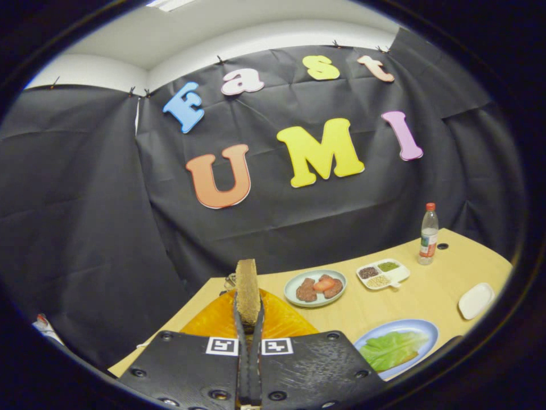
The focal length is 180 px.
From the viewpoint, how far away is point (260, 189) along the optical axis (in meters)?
0.83

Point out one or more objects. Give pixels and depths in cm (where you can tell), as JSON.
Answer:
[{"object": "pale plate", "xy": [292, 296], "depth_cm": 51.6}, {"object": "wooden table", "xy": [427, 290]}, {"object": "blue plate", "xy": [426, 327]}, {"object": "orange toaster", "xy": [285, 323]}, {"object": "leafy greens", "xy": [390, 349]}, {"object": "plastic bottle", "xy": [429, 235]}]

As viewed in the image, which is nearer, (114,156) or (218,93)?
(114,156)

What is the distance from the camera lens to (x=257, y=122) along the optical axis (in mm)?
802

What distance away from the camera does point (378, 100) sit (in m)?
0.70

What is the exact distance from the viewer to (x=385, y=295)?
0.39m

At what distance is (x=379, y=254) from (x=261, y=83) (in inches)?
43.27

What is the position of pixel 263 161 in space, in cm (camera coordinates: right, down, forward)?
(-4.1, -22.9, 82.1)

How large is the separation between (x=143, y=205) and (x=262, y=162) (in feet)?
2.07

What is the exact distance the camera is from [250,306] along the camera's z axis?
99 millimetres

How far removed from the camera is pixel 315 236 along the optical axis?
0.81m

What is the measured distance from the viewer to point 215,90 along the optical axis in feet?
2.58

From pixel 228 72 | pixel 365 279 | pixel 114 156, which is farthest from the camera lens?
pixel 228 72

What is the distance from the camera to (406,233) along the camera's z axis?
2.515 ft

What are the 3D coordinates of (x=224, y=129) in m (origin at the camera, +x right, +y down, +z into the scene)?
(-0.234, -0.434, 0.820)

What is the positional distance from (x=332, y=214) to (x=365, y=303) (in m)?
0.49

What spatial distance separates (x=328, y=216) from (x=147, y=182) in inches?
35.57

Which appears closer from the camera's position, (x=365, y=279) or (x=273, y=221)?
(x=365, y=279)
